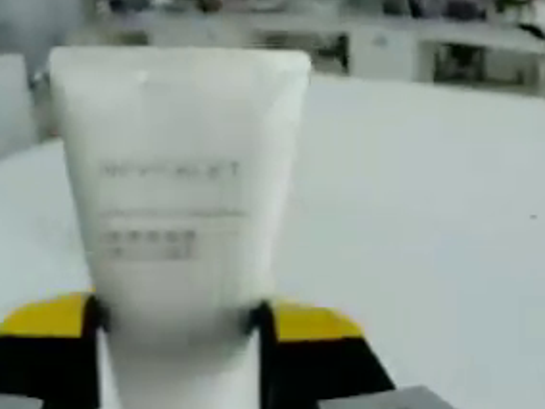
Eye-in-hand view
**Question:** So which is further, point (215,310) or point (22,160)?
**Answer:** point (22,160)

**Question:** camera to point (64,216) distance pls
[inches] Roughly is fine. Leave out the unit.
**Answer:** 16

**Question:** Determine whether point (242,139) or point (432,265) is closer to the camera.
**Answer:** point (242,139)

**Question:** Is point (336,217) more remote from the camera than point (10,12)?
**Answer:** no

